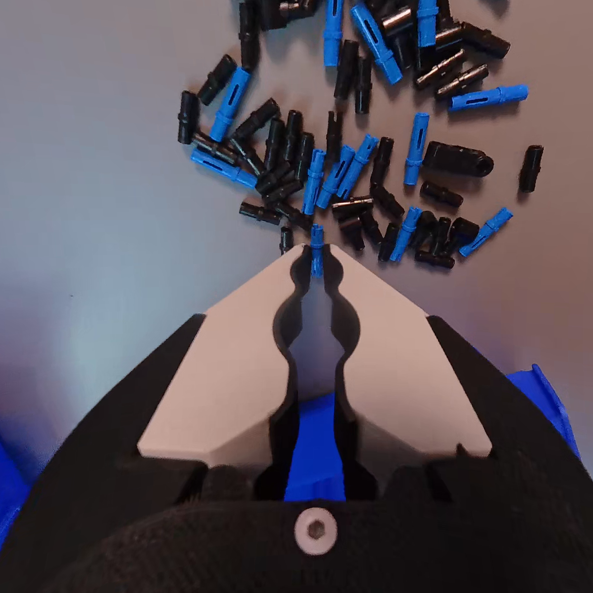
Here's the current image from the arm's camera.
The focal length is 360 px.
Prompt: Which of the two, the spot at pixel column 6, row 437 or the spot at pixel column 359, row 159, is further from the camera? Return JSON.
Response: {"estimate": "spot at pixel column 6, row 437"}

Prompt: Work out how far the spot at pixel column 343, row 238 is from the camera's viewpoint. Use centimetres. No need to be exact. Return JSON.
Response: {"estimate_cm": 15}

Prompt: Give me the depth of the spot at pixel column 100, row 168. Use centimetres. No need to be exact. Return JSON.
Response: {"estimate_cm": 14}

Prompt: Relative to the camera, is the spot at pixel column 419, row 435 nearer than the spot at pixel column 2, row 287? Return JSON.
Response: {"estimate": true}

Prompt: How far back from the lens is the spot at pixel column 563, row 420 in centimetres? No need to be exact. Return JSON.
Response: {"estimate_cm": 13}

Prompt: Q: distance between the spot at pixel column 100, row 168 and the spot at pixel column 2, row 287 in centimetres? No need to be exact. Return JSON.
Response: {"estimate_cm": 8}

